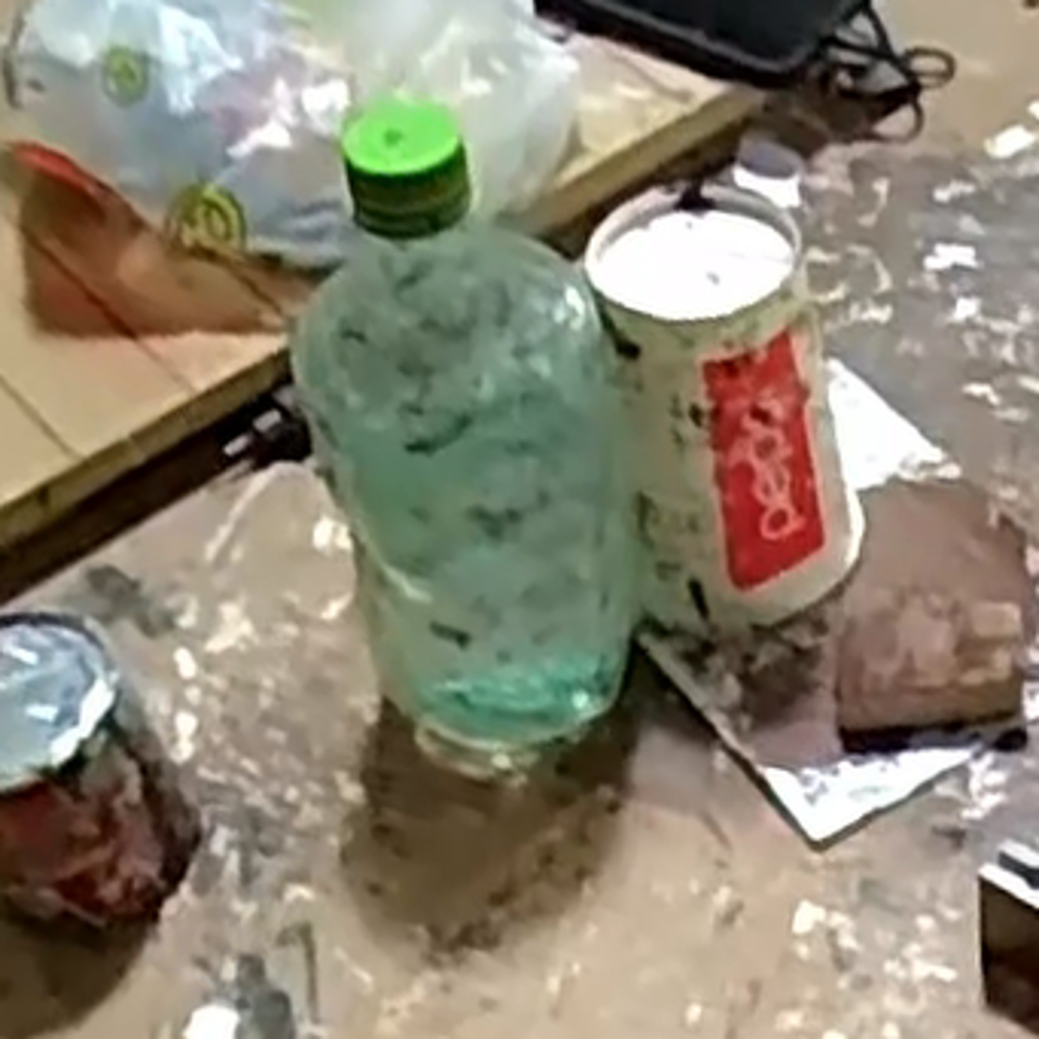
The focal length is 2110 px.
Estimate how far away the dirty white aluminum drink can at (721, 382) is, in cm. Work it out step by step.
Endpoints: (685, 188), (768, 629)
True size ≈ 13.8 cm
Size in the image = √((768 - 685)² + (629 - 188)²) = 449 px
Depth = focal length × true size / size in the image = 2110 × 13.8 / 449 = 64.9 cm
